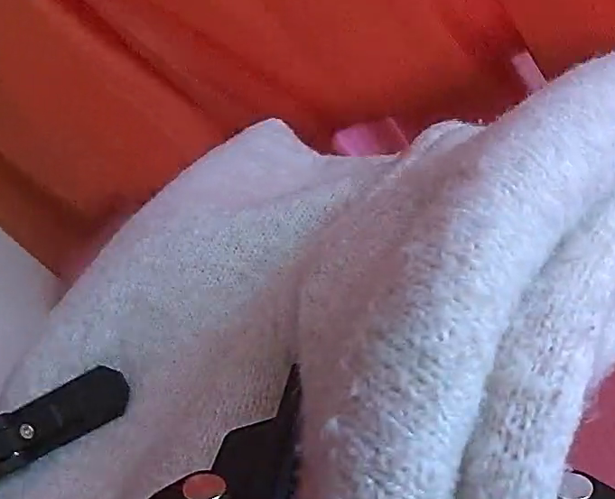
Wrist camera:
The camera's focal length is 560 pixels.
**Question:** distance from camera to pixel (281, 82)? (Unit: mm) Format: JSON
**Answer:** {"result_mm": 593}

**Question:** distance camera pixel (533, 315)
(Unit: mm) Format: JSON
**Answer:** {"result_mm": 83}

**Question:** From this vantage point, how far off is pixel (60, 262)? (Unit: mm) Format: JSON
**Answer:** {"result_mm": 944}

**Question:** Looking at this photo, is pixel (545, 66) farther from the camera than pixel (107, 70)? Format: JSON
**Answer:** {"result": false}

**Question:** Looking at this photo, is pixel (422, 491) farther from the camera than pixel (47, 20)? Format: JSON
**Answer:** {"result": false}

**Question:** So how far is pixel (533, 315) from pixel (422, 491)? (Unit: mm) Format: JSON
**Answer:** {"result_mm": 33}

